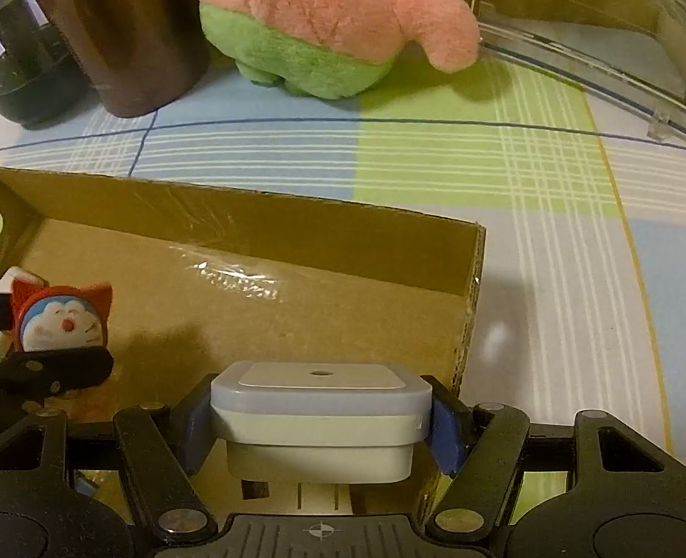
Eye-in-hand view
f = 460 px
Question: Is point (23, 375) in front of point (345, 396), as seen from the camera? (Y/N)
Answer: N.

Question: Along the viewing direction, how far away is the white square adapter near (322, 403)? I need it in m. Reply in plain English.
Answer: From the lens, the white square adapter near (322, 403) is about 0.108 metres away.

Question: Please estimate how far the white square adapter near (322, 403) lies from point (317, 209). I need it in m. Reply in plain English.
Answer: Straight-line distance, the white square adapter near (322, 403) to point (317, 209): 0.118 metres.

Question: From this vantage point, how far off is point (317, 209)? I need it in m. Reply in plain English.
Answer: The camera is separated from point (317, 209) by 0.209 metres.

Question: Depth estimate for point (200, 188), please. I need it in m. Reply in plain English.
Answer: Point (200, 188) appears at a camera distance of 0.217 metres.

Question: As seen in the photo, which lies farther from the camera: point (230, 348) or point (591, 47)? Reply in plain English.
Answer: From the camera's viewpoint, the farther of point (230, 348) and point (591, 47) is point (591, 47).

